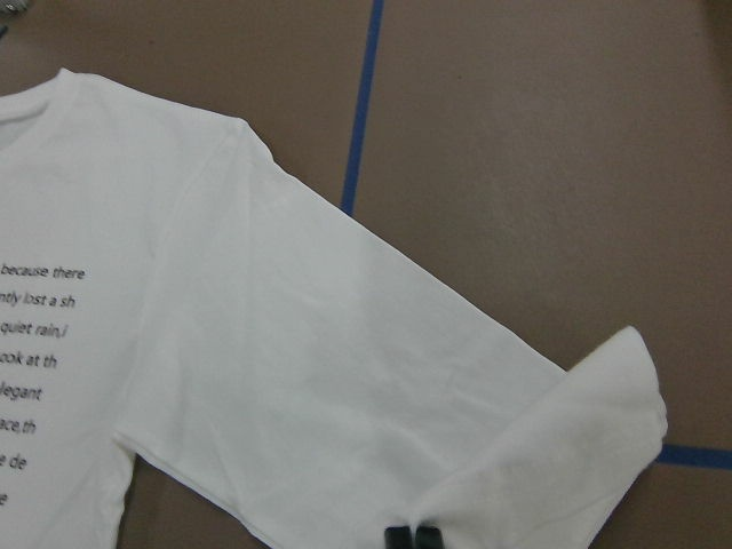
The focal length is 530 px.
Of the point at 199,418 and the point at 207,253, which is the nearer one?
the point at 199,418

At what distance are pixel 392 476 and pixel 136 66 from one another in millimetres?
423

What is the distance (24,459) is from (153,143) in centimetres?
25.6

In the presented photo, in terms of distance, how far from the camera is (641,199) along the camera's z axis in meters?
0.34

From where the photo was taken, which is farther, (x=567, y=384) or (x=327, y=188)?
(x=327, y=188)

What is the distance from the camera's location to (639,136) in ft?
1.19

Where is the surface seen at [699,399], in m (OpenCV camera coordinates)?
(0.185, 0.071, 0.293)

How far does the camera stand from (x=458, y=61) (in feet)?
1.37

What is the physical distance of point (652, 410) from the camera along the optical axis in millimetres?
259

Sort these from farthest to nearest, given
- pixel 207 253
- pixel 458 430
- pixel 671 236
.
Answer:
1. pixel 207 253
2. pixel 671 236
3. pixel 458 430

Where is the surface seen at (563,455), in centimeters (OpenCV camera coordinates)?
(8.6, 8.1, 23.3)

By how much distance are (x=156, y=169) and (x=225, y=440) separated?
230 millimetres

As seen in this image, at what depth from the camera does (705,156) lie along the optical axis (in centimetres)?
34.8

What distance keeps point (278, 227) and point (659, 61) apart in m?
0.30

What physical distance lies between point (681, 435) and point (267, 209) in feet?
0.99

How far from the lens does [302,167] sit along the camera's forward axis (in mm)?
407

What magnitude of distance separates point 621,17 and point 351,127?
22.3cm

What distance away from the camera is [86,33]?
0.52 metres

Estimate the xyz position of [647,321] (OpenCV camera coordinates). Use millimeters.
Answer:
(167, 29, 315)

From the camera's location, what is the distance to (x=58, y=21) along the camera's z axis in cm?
53.6

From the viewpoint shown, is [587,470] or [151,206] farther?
[151,206]

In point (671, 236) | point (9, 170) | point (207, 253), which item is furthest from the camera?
point (9, 170)

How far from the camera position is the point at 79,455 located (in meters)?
0.35
